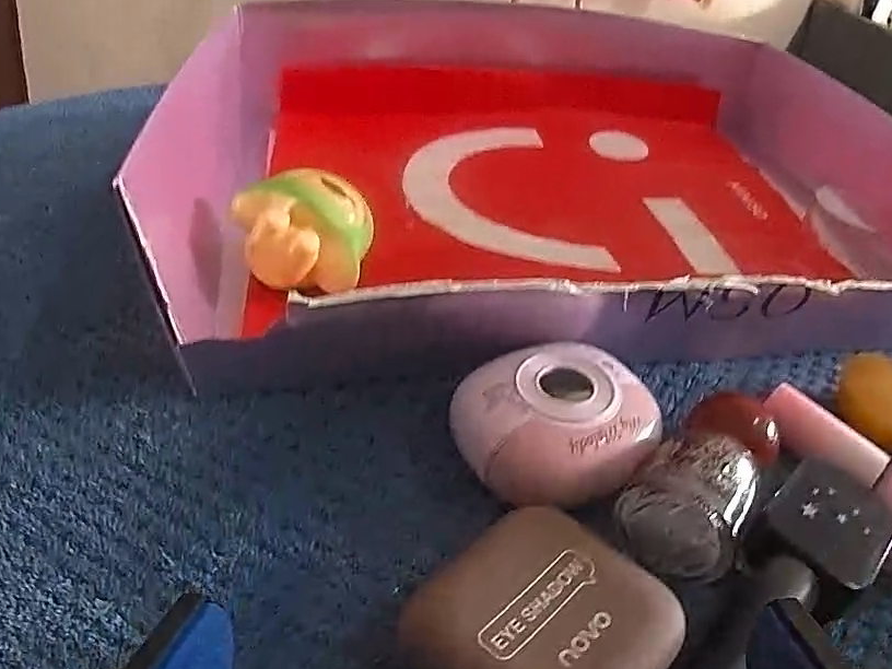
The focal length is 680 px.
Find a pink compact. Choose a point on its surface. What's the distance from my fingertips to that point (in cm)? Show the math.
Where the fingertips would meet: pixel (483, 592), depth ≈ 13.1 cm
Pink compact: pixel (554, 426), depth ≈ 15.5 cm
Ahead = object depth - fingertip depth = 15.5 - 13.1 = 2.4 cm
Right of the fingertips ≈ 1.6 cm
Down from the fingertips ≈ -3.2 cm
Distance = √(ahead² + right² + down²) = √(2.4² + 1.6² + (-3.2)²) = 4.3 cm
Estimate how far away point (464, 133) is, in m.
0.325
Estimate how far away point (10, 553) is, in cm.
13.4
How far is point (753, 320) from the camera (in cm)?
19.8
